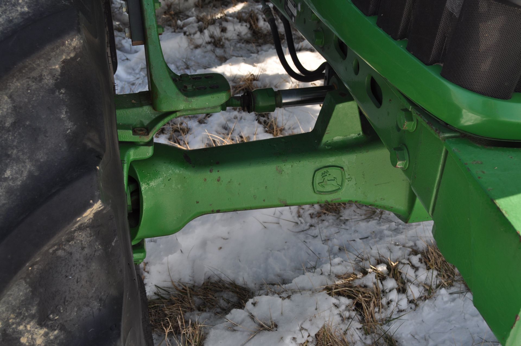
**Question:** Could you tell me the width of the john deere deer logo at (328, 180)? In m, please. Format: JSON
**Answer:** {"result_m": 0.07}

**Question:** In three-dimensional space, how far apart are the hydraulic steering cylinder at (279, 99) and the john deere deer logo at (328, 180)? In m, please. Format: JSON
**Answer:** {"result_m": 0.25}

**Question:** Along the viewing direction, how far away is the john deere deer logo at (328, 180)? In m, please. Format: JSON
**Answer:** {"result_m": 1.64}

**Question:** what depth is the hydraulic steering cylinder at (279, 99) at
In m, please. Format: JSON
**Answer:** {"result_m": 1.75}

